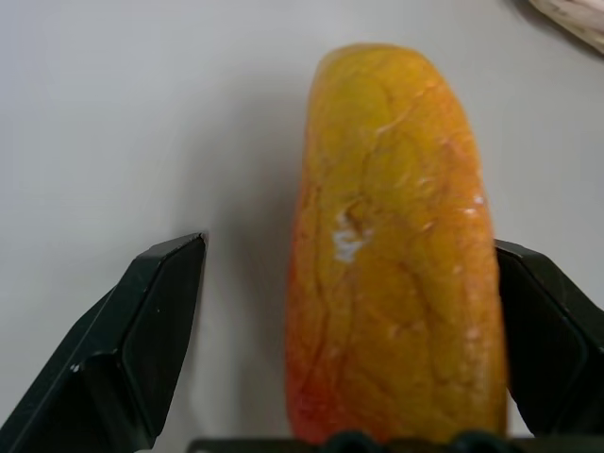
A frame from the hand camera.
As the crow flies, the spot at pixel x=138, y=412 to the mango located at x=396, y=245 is five centimetres.
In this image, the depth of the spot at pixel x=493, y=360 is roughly six centimetres.
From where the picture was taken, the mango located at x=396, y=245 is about six centimetres away.
